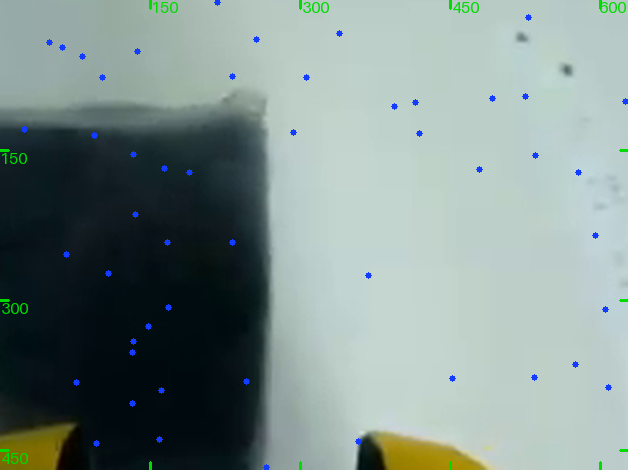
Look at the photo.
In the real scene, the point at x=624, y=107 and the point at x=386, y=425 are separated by 21.9 centimeters, point to point.
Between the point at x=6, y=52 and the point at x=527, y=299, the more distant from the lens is the point at x=6, y=52.
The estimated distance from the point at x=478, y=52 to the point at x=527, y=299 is 13.6 centimeters.
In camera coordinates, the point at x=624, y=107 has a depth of 25.5 centimeters.
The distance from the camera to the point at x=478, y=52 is 26.5 centimeters.
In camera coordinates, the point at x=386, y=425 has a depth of 20.7 centimeters.
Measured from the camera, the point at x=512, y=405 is 20.9 centimeters away.
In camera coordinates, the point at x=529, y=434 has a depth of 20.5 centimeters.
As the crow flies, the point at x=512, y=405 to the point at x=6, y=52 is 35.2 centimeters.
